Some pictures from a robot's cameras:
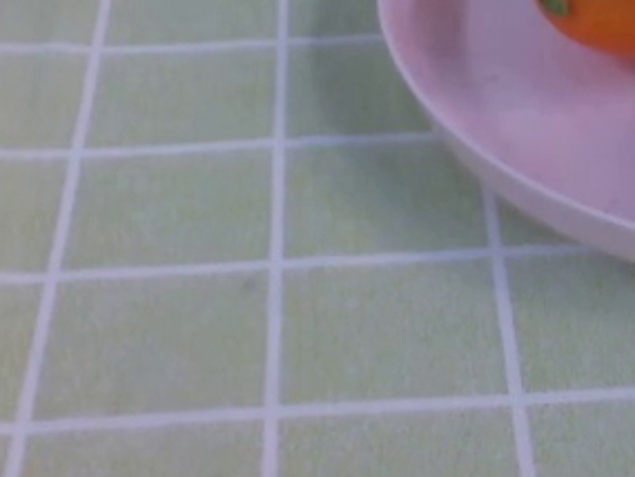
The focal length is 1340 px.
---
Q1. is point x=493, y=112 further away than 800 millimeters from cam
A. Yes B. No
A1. B

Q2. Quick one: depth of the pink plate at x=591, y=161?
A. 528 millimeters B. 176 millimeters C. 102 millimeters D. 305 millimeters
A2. D

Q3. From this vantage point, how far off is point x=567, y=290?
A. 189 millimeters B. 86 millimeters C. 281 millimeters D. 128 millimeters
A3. C

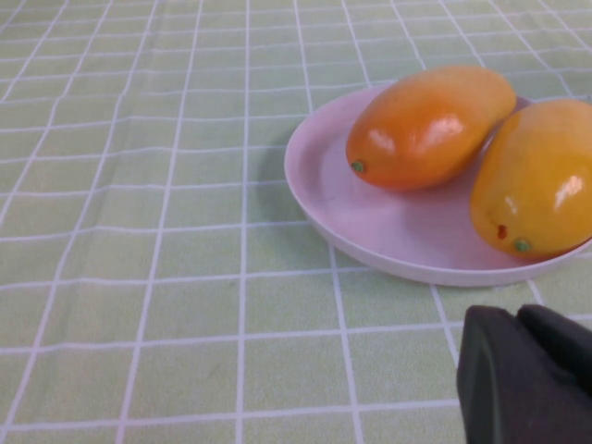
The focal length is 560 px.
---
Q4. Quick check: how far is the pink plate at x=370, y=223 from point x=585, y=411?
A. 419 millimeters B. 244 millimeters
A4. B

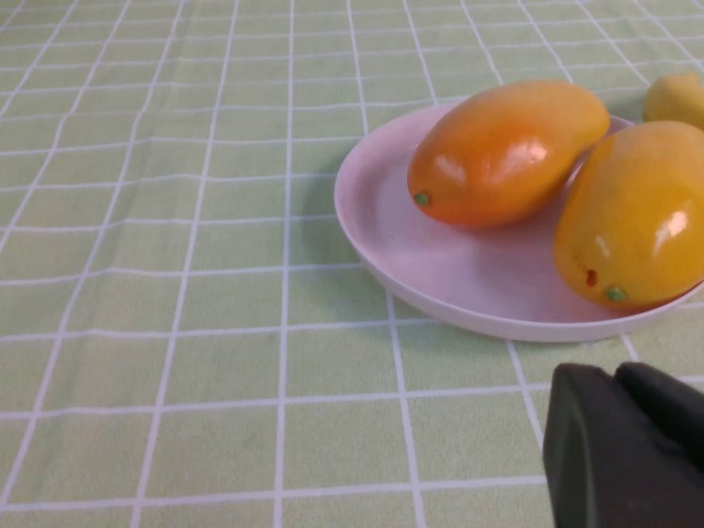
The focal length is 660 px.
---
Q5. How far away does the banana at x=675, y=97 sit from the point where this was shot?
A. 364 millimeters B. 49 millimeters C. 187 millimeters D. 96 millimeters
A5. A

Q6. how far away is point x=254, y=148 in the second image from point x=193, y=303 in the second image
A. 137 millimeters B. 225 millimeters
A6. A

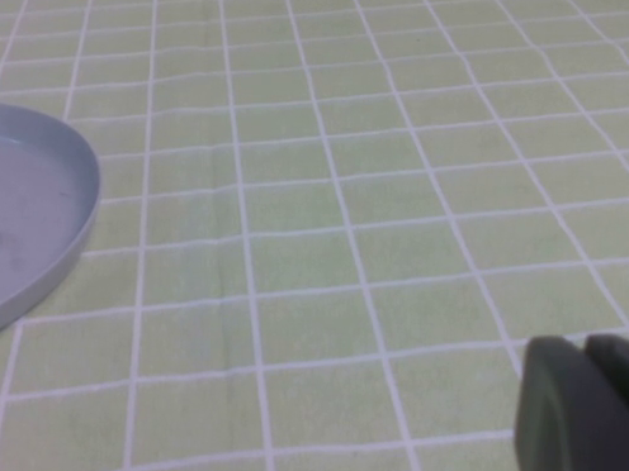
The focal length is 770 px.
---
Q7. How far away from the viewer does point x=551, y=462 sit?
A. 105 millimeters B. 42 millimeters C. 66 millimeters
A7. A

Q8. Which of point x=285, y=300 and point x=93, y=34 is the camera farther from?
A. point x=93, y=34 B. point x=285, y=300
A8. A

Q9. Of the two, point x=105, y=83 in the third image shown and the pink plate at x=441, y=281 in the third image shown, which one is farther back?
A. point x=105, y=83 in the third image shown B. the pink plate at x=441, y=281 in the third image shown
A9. A

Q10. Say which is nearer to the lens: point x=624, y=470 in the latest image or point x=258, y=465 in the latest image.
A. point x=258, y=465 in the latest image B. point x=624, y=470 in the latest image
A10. B

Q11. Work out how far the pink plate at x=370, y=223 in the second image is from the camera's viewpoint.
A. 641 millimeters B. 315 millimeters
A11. B

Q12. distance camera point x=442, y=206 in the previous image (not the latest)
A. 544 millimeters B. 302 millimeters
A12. B

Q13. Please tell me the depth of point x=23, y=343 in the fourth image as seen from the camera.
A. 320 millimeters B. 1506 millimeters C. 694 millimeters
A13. A

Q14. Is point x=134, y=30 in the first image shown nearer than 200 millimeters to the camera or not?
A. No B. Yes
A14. A

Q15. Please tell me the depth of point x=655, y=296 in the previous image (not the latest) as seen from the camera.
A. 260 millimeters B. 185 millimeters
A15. A

